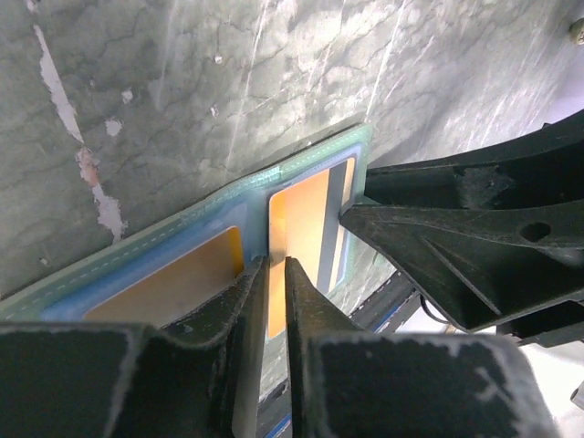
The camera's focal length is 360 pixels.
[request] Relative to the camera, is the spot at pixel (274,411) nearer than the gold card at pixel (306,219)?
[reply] Nope
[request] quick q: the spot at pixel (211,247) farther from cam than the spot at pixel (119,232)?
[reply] Yep
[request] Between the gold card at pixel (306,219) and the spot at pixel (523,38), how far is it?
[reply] 26.4 centimeters
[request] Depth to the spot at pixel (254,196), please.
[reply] 13.4 centimeters
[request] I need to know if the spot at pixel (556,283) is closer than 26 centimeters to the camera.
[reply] Yep
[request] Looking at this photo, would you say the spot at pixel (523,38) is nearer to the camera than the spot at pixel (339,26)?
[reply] Nope
